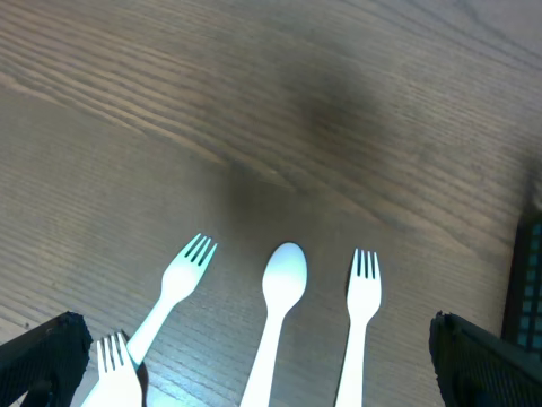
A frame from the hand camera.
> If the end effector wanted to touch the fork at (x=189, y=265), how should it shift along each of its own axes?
left by 2.0 inches, down by 3.6 inches, forward by 6.3 inches
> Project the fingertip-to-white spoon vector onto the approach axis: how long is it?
6.4 inches
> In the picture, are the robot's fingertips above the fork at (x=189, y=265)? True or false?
false
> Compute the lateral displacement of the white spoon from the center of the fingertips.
right by 1.0 inches
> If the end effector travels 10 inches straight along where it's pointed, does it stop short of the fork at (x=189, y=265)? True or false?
false
